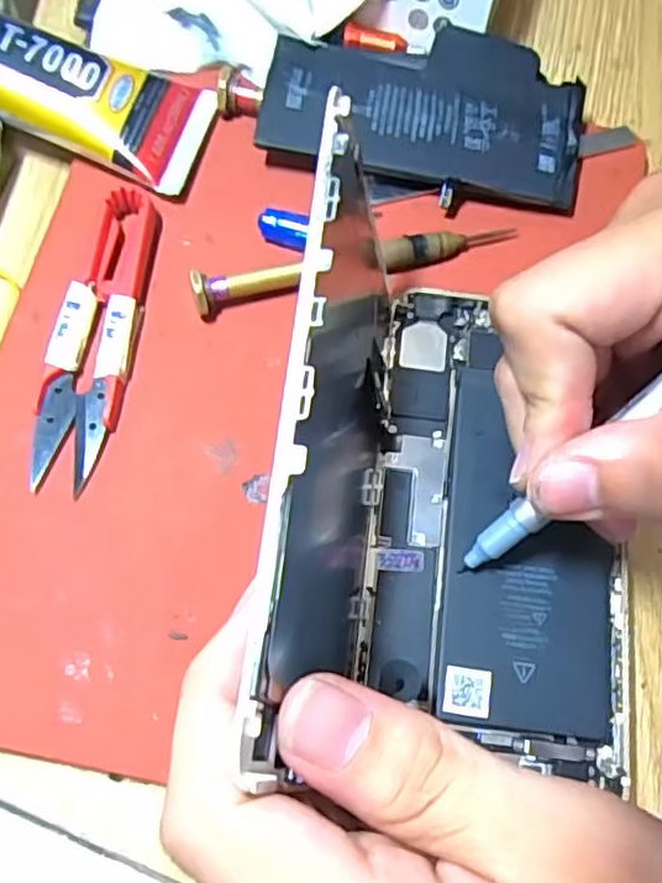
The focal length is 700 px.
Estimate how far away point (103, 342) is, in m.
0.212
